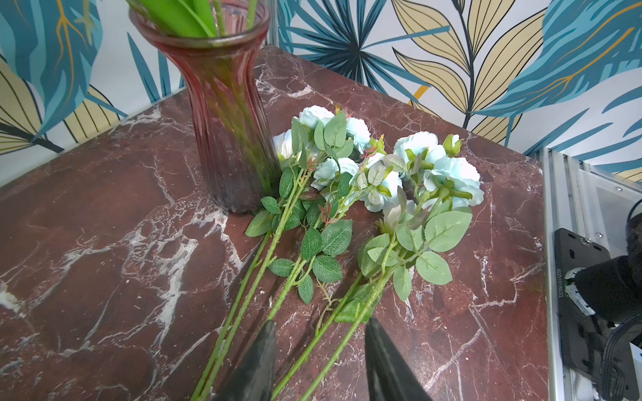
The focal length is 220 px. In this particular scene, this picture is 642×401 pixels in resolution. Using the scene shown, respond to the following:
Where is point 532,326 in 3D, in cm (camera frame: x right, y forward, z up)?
(26.9, 28.5, -15.1)

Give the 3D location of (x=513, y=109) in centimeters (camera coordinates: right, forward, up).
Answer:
(41.0, 47.8, 18.0)

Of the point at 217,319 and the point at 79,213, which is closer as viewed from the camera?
the point at 217,319

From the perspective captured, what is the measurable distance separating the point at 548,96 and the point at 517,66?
8.3 centimetres

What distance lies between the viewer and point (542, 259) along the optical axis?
34.1cm

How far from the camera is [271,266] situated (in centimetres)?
26.4

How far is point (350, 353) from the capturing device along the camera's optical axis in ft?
0.813

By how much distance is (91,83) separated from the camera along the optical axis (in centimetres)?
37.6

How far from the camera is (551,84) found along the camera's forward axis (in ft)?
1.386

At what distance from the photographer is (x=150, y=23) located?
159 millimetres

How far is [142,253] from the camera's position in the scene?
0.282 metres

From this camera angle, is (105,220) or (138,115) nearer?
(105,220)

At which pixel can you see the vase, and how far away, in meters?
(226, 121), 0.232 meters

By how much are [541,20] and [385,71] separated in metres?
0.279

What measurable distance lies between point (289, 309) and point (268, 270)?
0.053 m

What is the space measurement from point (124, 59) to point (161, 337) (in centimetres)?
44.2

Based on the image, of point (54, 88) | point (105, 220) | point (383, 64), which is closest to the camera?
point (105, 220)

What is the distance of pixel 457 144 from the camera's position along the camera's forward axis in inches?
12.48
